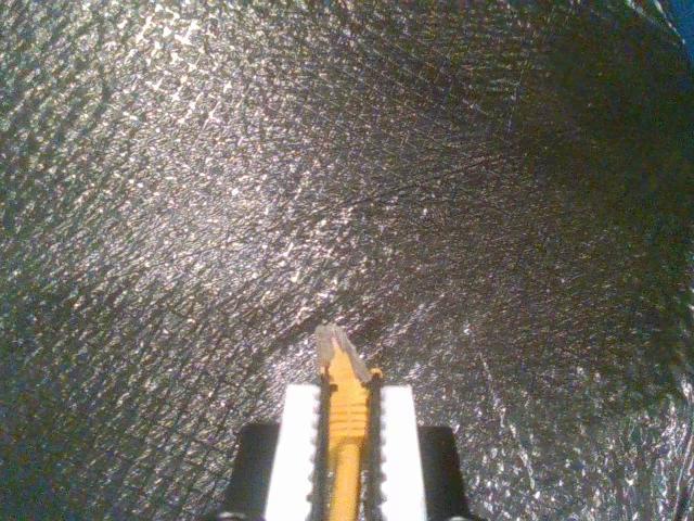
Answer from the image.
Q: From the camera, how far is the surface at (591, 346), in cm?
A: About 33.5 centimetres
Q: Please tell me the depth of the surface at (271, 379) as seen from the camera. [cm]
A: About 29.7 centimetres
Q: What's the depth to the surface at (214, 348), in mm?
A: About 293 millimetres
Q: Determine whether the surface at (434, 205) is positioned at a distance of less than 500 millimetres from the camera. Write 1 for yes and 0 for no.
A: 1
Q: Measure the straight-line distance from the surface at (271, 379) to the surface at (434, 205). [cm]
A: About 11.6 centimetres
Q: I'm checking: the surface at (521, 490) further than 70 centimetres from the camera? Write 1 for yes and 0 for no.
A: 0
